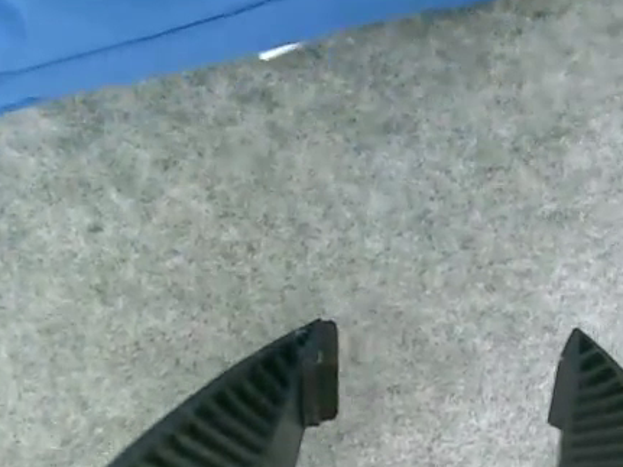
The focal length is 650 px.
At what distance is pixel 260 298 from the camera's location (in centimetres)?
21.3

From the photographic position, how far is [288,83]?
19.5 centimetres

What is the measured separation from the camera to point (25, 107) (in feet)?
0.66

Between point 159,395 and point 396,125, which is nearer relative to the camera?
point 396,125

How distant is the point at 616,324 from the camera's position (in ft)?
0.69

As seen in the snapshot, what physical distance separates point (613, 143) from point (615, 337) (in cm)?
6.6

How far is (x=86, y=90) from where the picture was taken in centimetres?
19.8

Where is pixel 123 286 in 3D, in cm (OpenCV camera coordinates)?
(-5.9, 1.7, 21.4)

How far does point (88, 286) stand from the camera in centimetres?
21.4

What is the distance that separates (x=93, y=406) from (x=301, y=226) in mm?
93

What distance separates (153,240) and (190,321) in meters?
0.03

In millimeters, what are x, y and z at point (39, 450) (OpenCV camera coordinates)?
(-90, 73, 229)

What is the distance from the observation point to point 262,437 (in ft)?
0.33

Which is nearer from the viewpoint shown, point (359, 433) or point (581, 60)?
point (581, 60)

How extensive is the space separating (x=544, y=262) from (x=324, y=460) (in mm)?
102

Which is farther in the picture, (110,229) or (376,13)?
(110,229)

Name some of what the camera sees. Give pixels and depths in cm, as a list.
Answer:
- table (479,175): 20.0 cm

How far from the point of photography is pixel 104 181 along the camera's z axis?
0.20m
